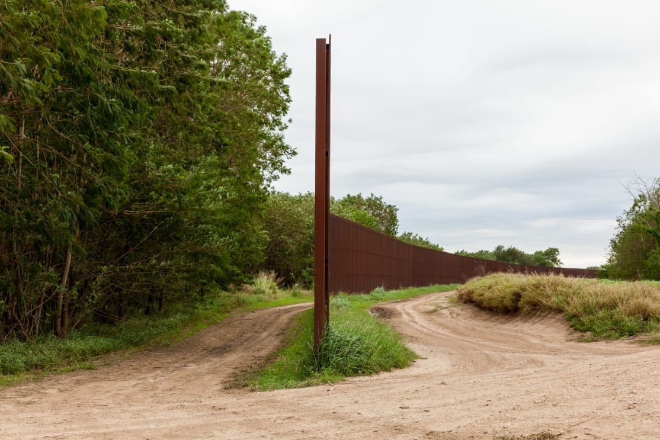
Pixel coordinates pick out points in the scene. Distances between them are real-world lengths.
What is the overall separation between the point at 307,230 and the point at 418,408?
31.6 metres

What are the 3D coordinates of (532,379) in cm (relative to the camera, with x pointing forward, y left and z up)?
(753, -259, -203)

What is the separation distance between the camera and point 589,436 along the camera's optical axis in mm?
4776

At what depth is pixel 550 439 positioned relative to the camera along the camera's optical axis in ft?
15.6

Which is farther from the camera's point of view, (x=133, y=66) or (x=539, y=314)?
(x=539, y=314)

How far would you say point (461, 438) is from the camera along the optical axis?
4.98 meters

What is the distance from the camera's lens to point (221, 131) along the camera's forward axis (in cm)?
1613

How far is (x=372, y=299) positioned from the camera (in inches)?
856

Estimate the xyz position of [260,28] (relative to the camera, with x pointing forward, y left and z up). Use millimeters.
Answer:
(22538, 2666, 7351)

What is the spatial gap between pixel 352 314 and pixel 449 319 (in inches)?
237

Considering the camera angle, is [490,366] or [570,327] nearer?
[490,366]

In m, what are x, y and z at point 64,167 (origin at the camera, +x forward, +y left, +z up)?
(10.39, 4.66, 0.92)

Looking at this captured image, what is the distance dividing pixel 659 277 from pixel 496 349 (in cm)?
2830

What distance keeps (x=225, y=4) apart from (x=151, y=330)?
885 centimetres

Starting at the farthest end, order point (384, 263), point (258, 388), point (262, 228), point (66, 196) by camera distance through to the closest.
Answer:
point (262, 228) → point (384, 263) → point (66, 196) → point (258, 388)

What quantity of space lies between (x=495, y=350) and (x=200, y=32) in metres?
9.60

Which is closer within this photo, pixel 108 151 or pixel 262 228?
pixel 108 151

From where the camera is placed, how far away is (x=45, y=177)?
962 cm

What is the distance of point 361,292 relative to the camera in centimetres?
2185

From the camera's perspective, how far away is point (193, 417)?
20.6ft

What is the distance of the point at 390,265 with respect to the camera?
89.1 ft

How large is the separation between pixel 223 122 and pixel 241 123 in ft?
12.5

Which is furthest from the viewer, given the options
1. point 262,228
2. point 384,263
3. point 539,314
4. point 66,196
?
point 262,228
